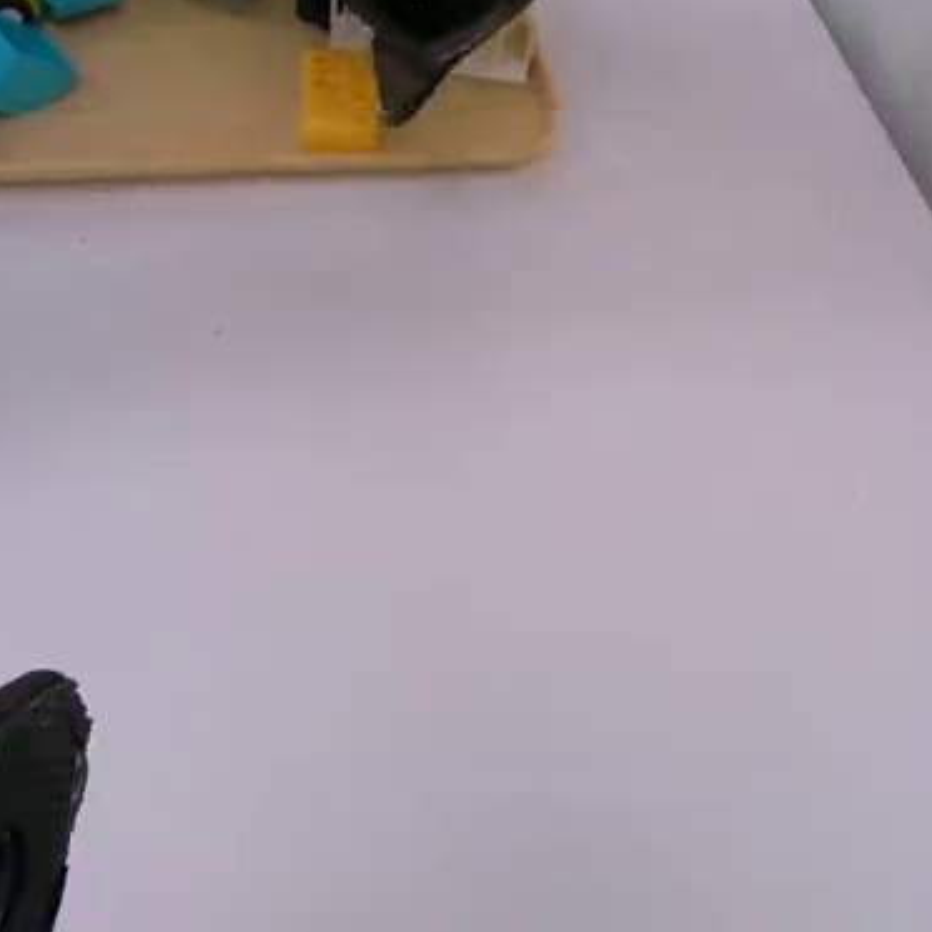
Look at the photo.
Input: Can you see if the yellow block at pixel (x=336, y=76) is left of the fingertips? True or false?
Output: True.
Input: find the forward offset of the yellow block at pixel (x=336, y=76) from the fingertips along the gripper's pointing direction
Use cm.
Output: ~38 centimetres.
